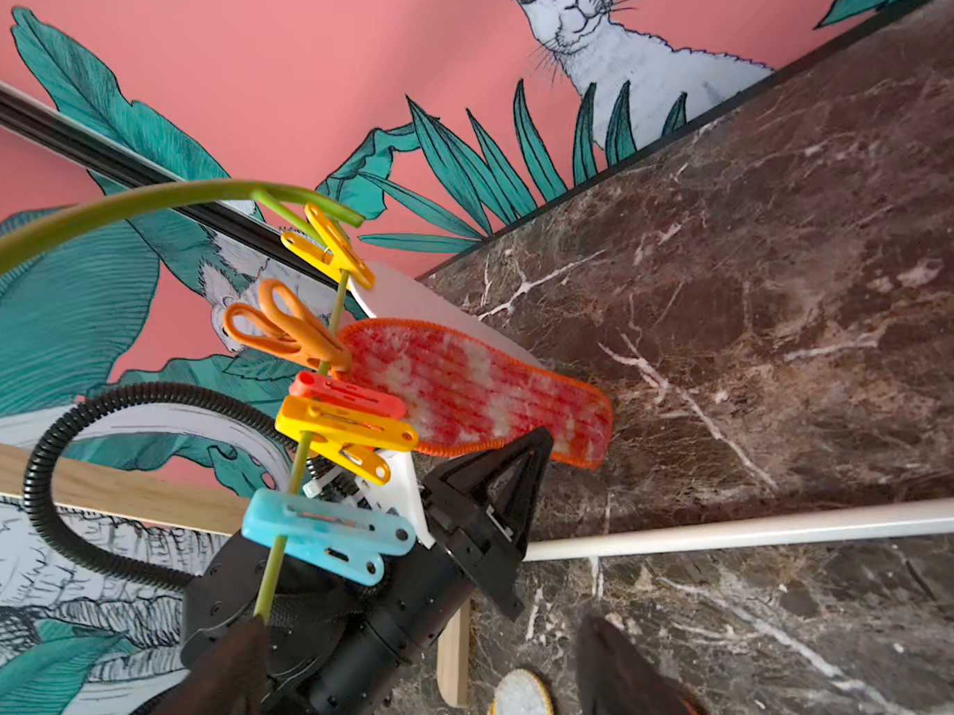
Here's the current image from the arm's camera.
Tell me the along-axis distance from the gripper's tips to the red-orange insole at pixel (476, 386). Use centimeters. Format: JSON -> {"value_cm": 18.5}
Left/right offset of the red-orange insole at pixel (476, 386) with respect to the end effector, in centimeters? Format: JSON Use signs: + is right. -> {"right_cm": 3.5}
